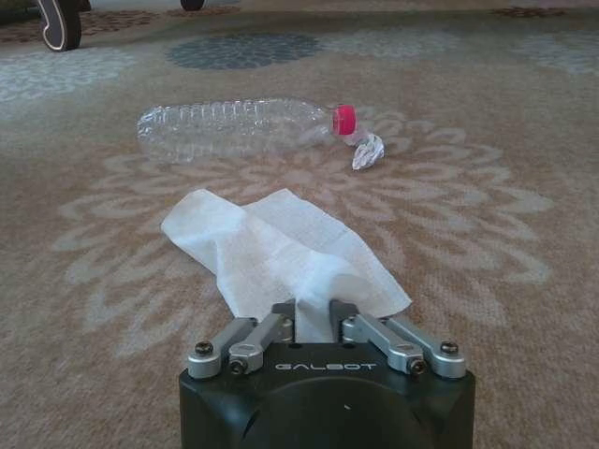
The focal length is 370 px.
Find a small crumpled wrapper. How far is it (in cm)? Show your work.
Pixel: (367, 152)
Edges: (358, 145), (375, 162)
Size in the image = √((375 - 358)² + (162 - 145)²) = 24 px
True size ≈ 2.6 cm
Distance from the camera = focal length × true size / size in the image = 370 × 2.6 / 24 = 40.1 cm
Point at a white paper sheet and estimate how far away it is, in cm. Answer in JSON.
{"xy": [272, 243], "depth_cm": 27.2}
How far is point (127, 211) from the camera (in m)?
0.339
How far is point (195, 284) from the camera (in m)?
0.261
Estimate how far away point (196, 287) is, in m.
0.259
